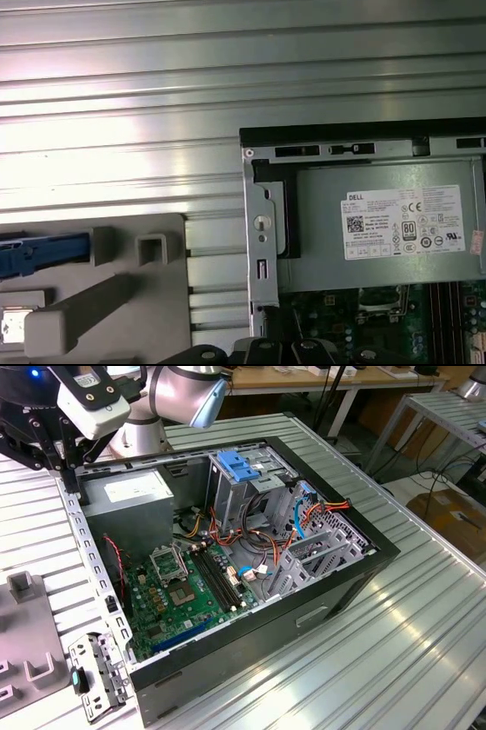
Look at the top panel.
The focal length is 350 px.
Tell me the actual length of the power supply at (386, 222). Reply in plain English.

Taking its longest dimension, the power supply at (386, 222) measures about 12.0 cm.

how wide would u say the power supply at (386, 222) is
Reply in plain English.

The breadth of the power supply at (386, 222) is about 7.7 cm.

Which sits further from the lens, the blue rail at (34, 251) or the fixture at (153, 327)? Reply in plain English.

Of the pair the fixture at (153, 327) and the blue rail at (34, 251), the one farther out is the fixture.

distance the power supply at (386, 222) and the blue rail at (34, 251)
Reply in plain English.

The Euclidean distance from the power supply at (386, 222) to the blue rail at (34, 251) measures 24.7 cm.

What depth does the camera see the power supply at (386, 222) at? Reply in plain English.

The camera's distance to the power supply at (386, 222) comes out to 21.7 cm.

